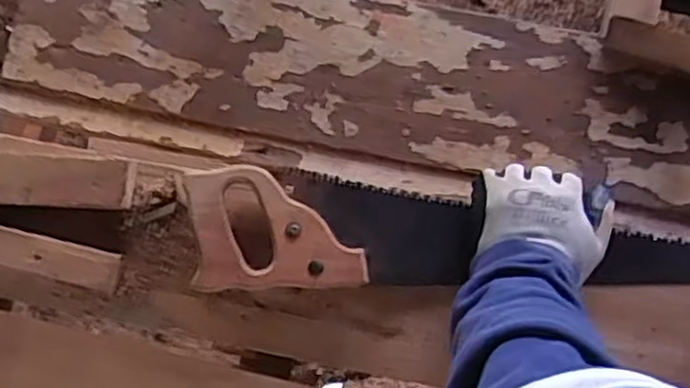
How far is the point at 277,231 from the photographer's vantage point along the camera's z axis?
605 millimetres

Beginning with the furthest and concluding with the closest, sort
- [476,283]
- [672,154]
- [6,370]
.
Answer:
[6,370] > [672,154] > [476,283]

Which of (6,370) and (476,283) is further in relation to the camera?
(6,370)

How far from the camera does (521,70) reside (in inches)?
26.92

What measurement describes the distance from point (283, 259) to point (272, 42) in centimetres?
21.6

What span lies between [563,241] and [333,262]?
0.613ft

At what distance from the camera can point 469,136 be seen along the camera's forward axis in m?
0.681

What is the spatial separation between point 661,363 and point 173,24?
0.538m

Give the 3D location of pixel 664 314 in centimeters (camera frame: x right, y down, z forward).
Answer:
(27.4, 10.3, 62.2)

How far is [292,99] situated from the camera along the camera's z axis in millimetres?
684

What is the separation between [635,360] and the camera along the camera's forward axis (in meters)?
0.620

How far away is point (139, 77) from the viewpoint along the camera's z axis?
689 mm

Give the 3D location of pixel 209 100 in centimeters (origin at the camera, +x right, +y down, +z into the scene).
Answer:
(-12.9, -8.9, 68.6)

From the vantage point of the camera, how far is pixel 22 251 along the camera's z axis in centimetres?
61.0

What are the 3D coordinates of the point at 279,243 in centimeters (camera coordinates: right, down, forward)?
(-5.4, 4.1, 60.4)

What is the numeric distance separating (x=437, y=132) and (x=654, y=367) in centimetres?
28.0

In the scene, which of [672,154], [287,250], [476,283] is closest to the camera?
[476,283]

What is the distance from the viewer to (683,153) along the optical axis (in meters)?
0.679

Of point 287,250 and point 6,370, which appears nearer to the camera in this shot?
point 287,250

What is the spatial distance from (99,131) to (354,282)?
28.7 cm

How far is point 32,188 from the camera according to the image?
0.612 m

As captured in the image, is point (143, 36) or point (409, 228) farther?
point (143, 36)

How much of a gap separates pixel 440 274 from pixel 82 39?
0.404 meters
